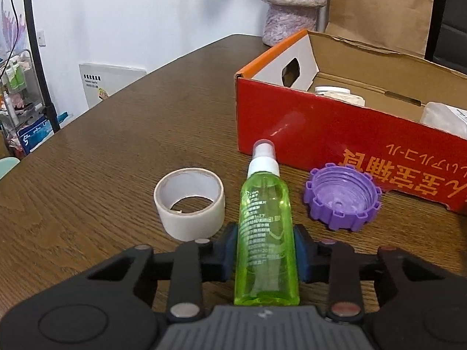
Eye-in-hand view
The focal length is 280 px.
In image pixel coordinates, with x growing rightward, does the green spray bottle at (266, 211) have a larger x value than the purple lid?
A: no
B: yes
A
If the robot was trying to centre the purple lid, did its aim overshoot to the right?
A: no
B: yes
A
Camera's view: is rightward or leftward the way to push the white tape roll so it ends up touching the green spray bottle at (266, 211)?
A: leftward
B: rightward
B
